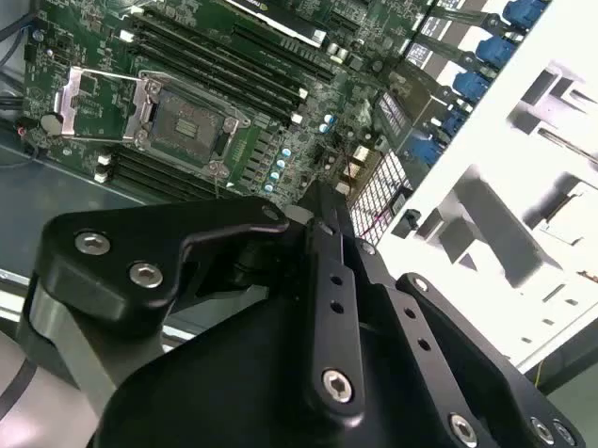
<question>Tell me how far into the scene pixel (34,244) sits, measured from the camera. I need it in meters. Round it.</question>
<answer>Around 0.28m</answer>
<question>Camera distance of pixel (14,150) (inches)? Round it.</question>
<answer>Around 14in</answer>
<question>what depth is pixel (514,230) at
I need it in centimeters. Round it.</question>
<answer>Around 30cm</answer>
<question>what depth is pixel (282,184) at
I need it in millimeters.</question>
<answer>Around 372mm</answer>
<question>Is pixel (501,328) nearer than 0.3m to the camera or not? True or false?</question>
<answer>False</answer>
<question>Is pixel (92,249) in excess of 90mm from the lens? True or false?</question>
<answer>False</answer>
